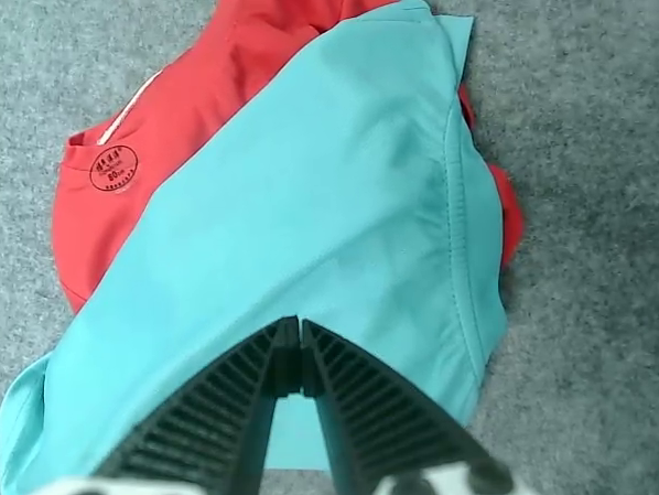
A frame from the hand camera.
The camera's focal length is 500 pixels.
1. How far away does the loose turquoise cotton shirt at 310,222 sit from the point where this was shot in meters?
0.214 m
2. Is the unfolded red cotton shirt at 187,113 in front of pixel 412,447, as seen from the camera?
no
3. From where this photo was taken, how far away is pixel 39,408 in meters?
0.282 m
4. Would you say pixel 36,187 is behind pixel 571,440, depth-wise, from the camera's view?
yes
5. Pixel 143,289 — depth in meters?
0.238 m
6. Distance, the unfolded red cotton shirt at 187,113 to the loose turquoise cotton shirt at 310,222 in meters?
0.086 m
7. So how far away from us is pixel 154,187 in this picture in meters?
0.256 m
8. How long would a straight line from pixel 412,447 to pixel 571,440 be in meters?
0.214 m
